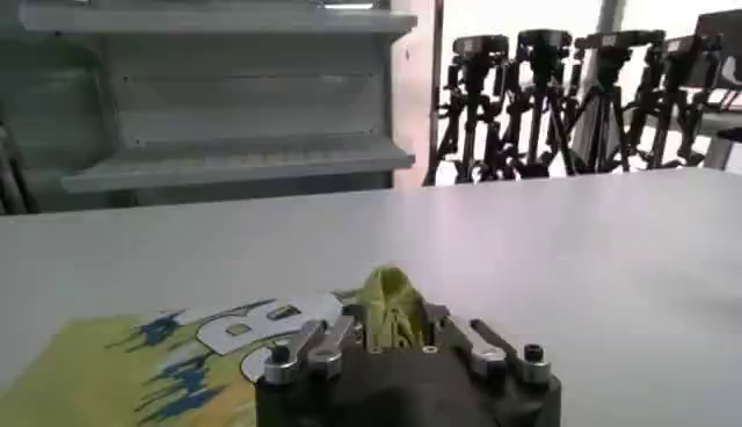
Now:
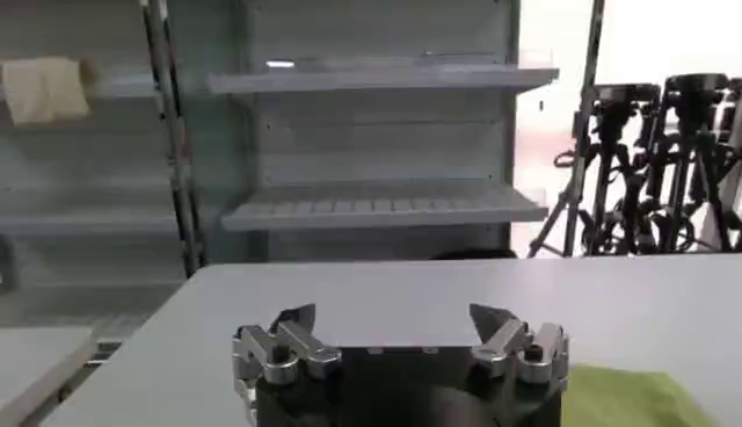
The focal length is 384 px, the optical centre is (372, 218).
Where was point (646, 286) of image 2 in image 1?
[452, 206]
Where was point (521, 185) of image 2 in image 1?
[400, 137]
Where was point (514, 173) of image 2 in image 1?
[393, 126]
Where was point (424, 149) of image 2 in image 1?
[303, 103]
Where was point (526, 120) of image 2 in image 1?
[399, 71]
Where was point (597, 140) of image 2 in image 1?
[464, 92]
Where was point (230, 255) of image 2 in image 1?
hidden
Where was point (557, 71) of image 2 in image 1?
[415, 18]
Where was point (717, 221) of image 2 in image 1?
[567, 166]
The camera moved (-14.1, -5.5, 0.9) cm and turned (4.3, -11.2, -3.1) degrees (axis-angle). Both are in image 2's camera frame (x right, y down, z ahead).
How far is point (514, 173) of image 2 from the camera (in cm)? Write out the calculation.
In image 1: (393, 126)
Lens distortion: small
Corrected for the turn = (393, 126) rotated by (-4.3, 11.2, 3.1) degrees = (474, 157)
Shift in x = 474 - 514 = -40 px
Pixels from centre = 474 - 372 = 102 px
Depth = (focal length * move right - pixels from centre * move ahead) / shift = (384 * (-14.1) - 102 * 0.9) / (-40) = (-5414.4 - 91.8) / (-40) = -5506.2 / (-40) = 137.7 cm
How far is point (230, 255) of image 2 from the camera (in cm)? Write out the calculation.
In image 1: hidden, so can't triangulate
Depth ~ 113.0 cm
